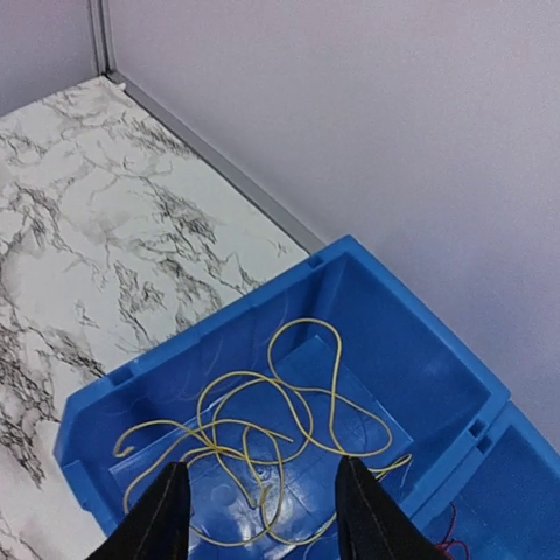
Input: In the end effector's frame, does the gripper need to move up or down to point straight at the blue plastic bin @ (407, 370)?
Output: down
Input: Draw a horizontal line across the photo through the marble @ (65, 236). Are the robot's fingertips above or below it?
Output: below
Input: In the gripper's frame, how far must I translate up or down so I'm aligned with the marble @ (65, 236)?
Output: down by 4.5 cm
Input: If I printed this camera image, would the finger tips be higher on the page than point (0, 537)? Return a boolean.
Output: true
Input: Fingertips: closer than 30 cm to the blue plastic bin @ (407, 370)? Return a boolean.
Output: true
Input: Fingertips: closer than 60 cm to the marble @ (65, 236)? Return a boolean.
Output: true
